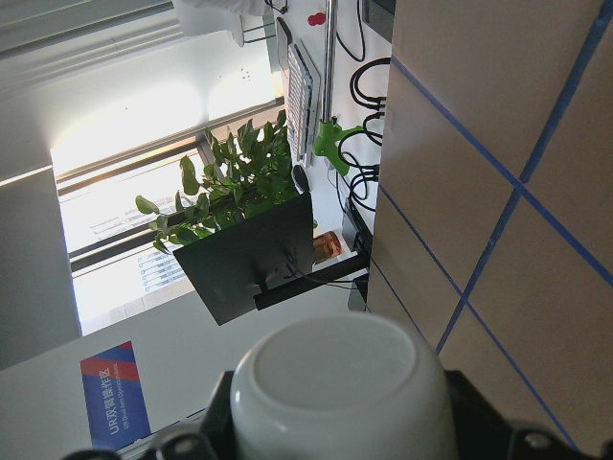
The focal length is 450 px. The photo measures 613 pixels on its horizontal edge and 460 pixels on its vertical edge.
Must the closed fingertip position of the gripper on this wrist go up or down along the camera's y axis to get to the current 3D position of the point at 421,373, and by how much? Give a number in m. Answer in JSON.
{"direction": "up", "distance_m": 0.020}

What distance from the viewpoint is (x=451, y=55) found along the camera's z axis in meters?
0.444

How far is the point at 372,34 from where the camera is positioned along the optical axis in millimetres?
727

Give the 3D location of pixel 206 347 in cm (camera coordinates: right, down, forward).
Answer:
(-57.7, 66.2, 251.8)

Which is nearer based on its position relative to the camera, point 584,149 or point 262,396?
point 262,396

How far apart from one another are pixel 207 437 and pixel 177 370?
254.4 cm

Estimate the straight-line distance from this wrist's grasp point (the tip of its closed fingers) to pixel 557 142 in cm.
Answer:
30.7

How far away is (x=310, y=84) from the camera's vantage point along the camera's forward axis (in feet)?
3.402

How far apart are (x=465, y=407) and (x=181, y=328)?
264.8 centimetres

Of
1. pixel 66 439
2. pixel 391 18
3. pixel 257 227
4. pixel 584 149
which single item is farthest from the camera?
pixel 66 439

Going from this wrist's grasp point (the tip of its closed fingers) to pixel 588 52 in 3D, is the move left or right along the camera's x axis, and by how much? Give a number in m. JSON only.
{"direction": "right", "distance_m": 0.182}

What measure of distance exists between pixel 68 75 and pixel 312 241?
2.906 meters

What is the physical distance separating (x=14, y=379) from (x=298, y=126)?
2304 millimetres

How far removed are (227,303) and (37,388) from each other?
6.228 feet

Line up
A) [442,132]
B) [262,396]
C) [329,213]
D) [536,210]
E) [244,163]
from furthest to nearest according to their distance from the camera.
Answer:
1. [244,163]
2. [329,213]
3. [442,132]
4. [536,210]
5. [262,396]

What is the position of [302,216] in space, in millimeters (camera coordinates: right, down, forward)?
(-14, -32, 1012)

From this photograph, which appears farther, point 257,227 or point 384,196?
point 257,227

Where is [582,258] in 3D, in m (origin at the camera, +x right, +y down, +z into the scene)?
(0.239, 0.025, 0.387)

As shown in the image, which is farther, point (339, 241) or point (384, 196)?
point (339, 241)

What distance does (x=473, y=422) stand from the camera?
0.400ft

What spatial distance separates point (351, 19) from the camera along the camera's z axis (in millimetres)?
771

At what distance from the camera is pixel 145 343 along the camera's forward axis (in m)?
2.559

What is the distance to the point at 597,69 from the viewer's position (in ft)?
1.002

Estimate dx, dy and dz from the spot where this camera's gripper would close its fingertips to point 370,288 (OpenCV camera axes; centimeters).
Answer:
(13.3, 8.1, 88.7)

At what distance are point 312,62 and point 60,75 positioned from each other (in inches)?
112.05

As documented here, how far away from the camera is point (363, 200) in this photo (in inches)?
39.84

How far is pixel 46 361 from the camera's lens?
2.523 metres
